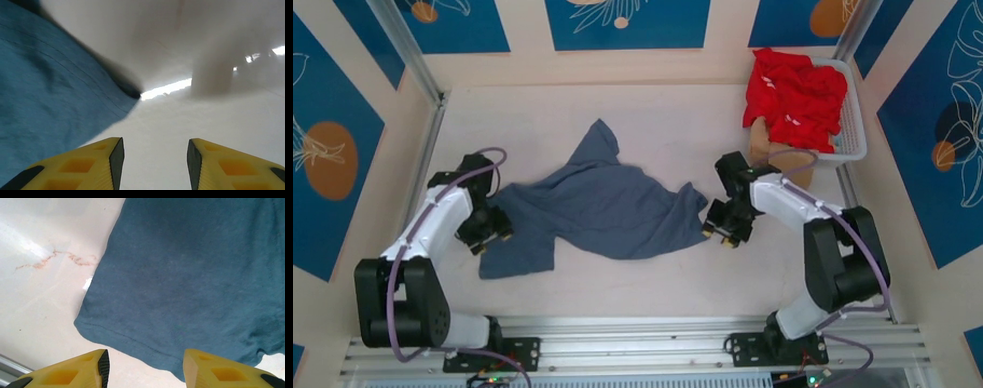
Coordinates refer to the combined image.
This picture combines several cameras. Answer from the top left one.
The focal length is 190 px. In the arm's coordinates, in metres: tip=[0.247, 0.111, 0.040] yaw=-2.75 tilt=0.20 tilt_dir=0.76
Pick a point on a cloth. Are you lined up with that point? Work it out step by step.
Cloth: at (43, 79)
Going straight down, the gripper lands at: (164, 110)
Gap right in the image ≈ -0.078 m
Gap up in the image ≈ 0.016 m
Image right, in the arm's axes = (cos(yaw), sin(yaw)) = (cos(-2.75), sin(-2.75)) = (-0.924, -0.382)
Image up, in the arm's axes = (-sin(yaw), cos(yaw)) = (0.382, -0.924)
Move = gap right × image right + gap up × image up = -0.078 × (-0.924, -0.382) + 0.016 × (0.382, -0.924) = (0.078, 0.015) m
Target = tip + move = (0.247, 0.111) + (0.078, 0.015) = (0.325, 0.126) m
Distance to move = √(0.078² + 0.015²) = 0.079 m
Lined up (within 0.02 m)? 0.079 ≥ 0.02, so no
